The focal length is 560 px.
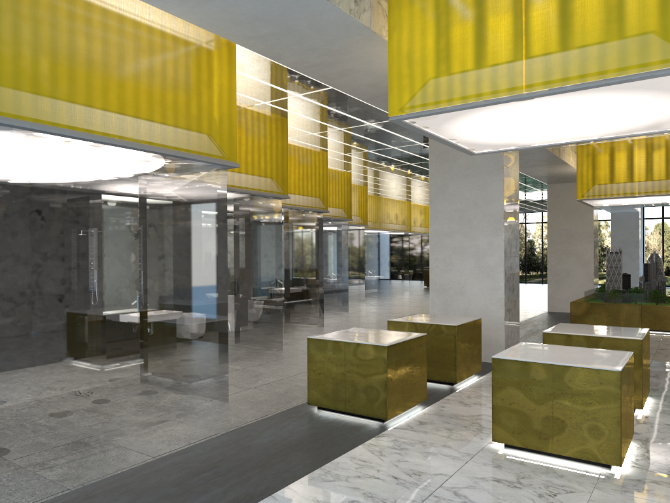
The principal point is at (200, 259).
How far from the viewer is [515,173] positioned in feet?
42.8

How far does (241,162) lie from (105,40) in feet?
20.0

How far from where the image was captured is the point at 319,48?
7.95 meters

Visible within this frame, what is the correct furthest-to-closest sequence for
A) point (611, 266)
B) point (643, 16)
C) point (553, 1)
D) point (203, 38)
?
point (611, 266) → point (203, 38) → point (553, 1) → point (643, 16)

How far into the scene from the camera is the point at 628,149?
17.1m

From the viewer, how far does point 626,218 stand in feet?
130

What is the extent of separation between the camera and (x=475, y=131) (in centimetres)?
787

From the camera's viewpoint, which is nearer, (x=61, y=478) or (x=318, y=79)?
(x=61, y=478)

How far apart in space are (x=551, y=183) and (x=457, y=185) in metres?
13.7

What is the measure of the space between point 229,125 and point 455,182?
22.0 ft

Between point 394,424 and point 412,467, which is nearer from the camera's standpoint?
point 412,467

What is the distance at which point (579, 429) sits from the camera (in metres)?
6.31

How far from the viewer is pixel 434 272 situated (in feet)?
43.5

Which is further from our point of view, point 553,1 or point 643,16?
point 553,1

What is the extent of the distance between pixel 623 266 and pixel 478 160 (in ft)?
119

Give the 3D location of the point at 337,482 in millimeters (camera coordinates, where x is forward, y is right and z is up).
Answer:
(5929, 1463, -2359)

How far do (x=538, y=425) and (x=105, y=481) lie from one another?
505 cm

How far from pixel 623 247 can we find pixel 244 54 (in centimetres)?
4217

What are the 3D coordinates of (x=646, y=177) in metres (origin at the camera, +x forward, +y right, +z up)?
(16.78, 13.44, 2.49)

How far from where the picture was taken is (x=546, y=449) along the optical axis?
6.52 m

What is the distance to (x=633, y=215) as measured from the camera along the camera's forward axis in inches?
1551

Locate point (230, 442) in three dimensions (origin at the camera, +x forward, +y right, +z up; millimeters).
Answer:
(7224, 396, -2357)

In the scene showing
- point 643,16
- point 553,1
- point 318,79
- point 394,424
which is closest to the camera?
point 643,16
